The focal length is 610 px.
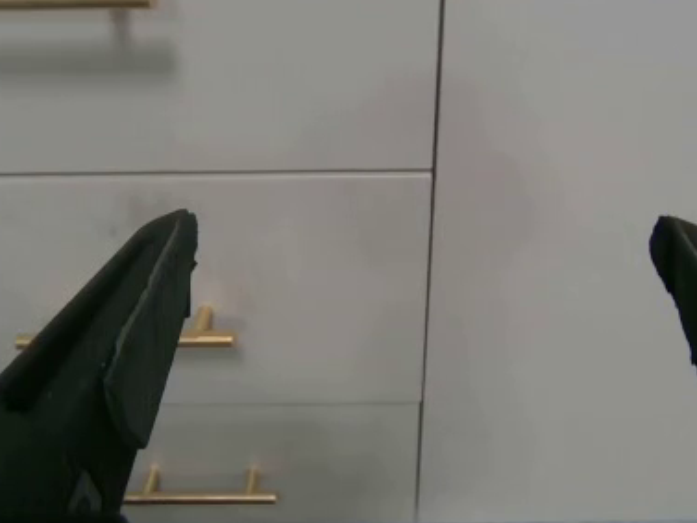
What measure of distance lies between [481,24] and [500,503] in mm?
539

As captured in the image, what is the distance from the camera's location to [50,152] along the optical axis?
1.124ft

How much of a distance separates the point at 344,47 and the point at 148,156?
0.422 ft

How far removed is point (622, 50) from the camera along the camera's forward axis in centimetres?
29.7

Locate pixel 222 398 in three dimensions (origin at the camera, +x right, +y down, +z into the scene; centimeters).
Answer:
(-10.3, 11.3, 50.6)

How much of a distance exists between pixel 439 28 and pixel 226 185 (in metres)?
0.150

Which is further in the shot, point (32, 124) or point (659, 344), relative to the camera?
point (659, 344)

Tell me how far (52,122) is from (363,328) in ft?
0.783

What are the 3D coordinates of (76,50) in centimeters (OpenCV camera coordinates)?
(-13.5, -10.5, 30.3)

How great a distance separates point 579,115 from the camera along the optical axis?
1.063ft

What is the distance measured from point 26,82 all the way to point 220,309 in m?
0.187

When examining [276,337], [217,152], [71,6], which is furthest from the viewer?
[276,337]

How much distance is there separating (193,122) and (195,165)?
0.028 m

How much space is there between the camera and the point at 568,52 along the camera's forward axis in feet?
0.980

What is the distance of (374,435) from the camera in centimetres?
54.6

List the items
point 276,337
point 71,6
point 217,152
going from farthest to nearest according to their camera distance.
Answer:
1. point 276,337
2. point 217,152
3. point 71,6

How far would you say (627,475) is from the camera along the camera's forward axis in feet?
2.025

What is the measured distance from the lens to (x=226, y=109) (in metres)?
0.325

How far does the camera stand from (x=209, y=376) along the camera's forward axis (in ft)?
1.586

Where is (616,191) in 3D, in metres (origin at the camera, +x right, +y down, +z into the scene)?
(0.165, -0.043, 0.360)

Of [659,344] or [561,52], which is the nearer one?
[561,52]

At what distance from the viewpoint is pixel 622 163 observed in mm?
346

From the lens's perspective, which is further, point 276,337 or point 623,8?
point 276,337
